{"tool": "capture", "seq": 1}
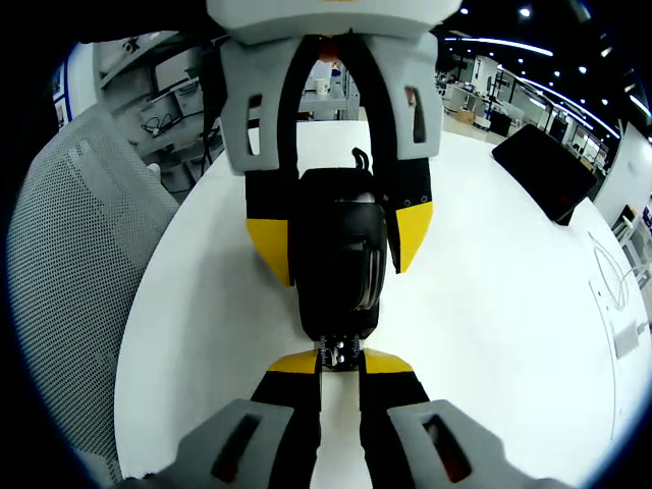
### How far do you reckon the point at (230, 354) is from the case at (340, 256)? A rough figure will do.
11 cm

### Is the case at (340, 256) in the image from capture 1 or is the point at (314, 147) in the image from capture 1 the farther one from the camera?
the point at (314, 147) in the image from capture 1

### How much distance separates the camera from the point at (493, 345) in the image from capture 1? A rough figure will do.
12 cm

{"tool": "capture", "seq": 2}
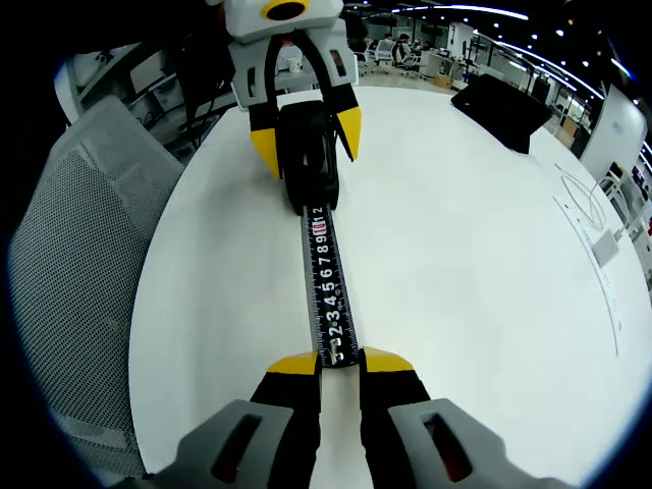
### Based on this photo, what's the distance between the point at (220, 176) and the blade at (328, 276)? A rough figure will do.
20 cm

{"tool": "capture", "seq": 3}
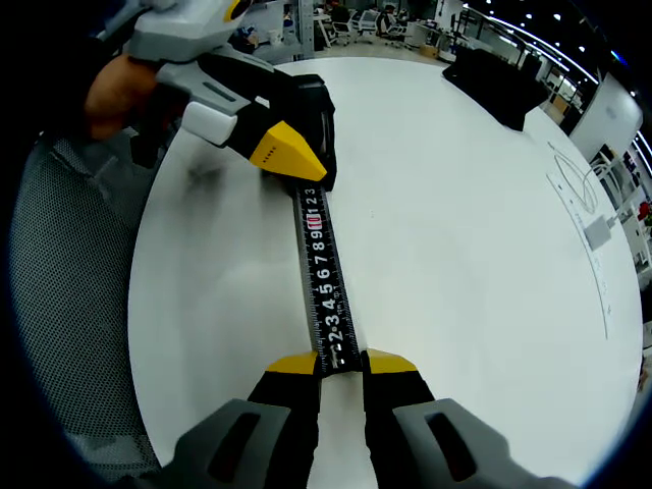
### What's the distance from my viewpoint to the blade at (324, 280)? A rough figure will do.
13 cm

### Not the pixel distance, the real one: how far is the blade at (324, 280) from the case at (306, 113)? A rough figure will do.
11 cm

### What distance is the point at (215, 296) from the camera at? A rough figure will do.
14 cm

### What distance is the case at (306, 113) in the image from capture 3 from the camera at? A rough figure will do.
12 cm

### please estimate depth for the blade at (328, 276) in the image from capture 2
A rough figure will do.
14 cm

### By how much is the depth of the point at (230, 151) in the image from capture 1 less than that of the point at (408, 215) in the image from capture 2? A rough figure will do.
10 cm

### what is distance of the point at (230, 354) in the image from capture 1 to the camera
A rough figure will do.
12 cm

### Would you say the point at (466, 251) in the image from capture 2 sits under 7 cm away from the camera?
no

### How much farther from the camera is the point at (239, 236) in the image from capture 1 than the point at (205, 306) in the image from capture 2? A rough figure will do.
5 cm

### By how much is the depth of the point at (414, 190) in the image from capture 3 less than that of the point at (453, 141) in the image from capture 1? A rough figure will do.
20 cm

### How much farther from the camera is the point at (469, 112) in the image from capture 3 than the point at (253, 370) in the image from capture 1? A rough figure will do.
15 cm

